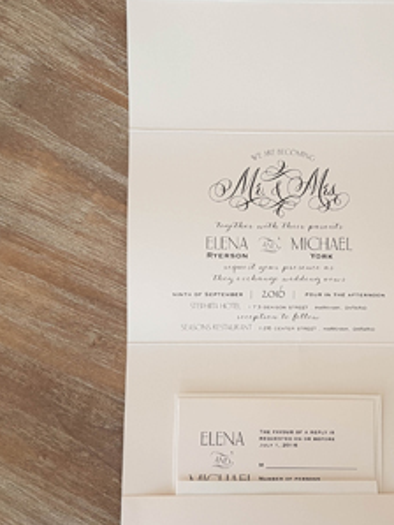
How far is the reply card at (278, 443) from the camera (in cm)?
40.1
